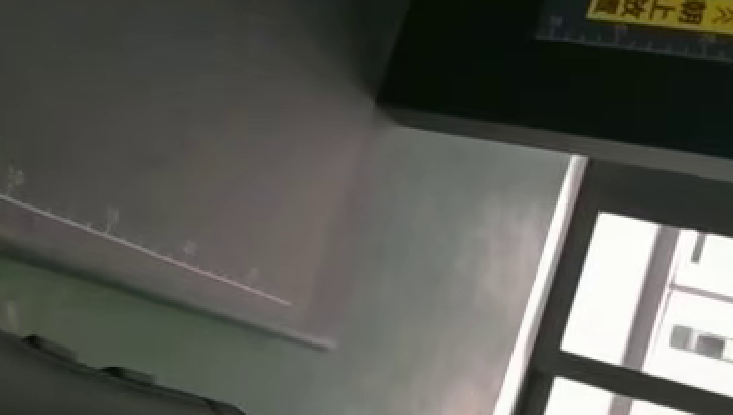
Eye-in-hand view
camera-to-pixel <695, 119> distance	42 cm
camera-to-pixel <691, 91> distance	42 cm
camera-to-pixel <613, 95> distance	44 cm
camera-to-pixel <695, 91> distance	42 cm
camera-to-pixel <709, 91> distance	42 cm
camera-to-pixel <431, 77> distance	50 cm
